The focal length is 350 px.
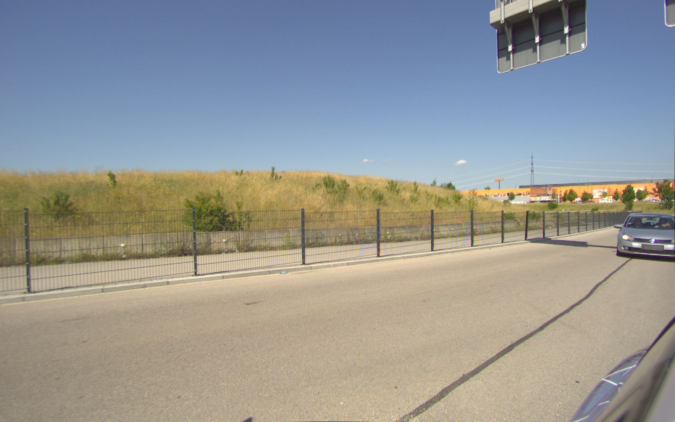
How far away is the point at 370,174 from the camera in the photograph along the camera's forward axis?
42740 millimetres

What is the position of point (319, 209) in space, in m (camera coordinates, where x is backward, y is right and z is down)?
(-20.41, -0.78, 0.14)

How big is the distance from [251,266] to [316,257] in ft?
7.40

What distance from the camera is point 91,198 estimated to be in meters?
15.1

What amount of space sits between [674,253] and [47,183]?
2684 cm

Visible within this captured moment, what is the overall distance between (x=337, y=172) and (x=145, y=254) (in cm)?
2662

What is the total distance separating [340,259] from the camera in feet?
31.9

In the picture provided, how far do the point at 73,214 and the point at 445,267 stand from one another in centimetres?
1405

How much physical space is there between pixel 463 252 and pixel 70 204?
1474 centimetres

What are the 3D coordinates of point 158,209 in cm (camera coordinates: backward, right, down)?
(-1634, -817, 11)

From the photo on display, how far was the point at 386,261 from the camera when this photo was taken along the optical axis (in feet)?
31.0

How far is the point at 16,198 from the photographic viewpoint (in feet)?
45.2

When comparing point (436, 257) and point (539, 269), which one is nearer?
point (539, 269)

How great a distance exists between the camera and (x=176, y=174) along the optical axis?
23.0 m

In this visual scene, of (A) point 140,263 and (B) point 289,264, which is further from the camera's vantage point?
(A) point 140,263

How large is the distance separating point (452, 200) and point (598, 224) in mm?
13228

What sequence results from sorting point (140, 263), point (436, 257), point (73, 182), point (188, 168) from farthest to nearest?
point (188, 168), point (73, 182), point (436, 257), point (140, 263)

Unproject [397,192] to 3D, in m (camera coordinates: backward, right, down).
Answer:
(-32.09, 5.95, -1.28)

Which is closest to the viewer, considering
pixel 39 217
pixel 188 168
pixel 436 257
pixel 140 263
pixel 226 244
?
pixel 140 263

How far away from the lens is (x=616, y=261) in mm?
10032

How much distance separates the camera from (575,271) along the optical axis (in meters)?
8.34

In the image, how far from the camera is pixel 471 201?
35.4 m

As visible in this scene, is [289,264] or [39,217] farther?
[39,217]
